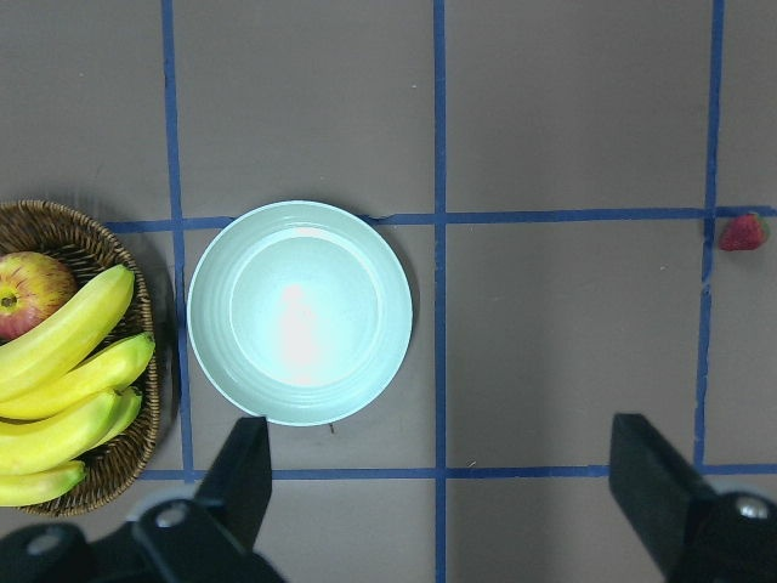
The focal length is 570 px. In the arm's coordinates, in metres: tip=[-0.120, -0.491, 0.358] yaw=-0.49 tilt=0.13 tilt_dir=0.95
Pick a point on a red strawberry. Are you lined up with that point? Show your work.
Red strawberry: at (746, 233)
Where the gripper would land: (414, 301)
Error right in the image ≈ 0.280 m
Error up in the image ≈ 0.057 m
Image right, in the arm's axes = (cos(yaw), sin(yaw)) = (cos(-0.49), sin(-0.49)) = (0.882, -0.471)
Image up, in the arm's axes = (-sin(yaw), cos(yaw)) = (0.471, 0.882)
Move = error right × image right + error up × image up = 0.280 × (0.882, -0.471) + 0.057 × (0.471, 0.882) = (0.274, -0.082) m
New position = tip + move = (-0.120, -0.491) + (0.274, -0.082) = (0.154, -0.573) m
Distance to move = √(0.274² + (-0.082)²) = 0.286 m
Lined up (within 0.02 m)? 0.286 ≥ 0.02, so no
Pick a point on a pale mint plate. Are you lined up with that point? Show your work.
Pale mint plate: at (300, 306)
Where the gripper would land: (414, 301)
Error right in the image ≈ -0.103 m
Error up in the image ≈ -0.003 m
Image right, in the arm's axes = (cos(yaw), sin(yaw)) = (cos(-0.49), sin(-0.49)) = (0.882, -0.471)
Image up, in the arm's axes = (-sin(yaw), cos(yaw)) = (0.471, 0.882)
Move = error right × image right + error up × image up = -0.103 × (0.882, -0.471) + (-0.003) × (0.471, 0.882) = (-0.092, 0.046) m
New position = tip + move = (-0.120, -0.491) + (-0.092, 0.046) = (-0.212, -0.445) m
Distance to move = √((-0.092)² + 0.046²) = 0.103 m
Lined up (within 0.02 m)? 0.103 ≥ 0.02, so no
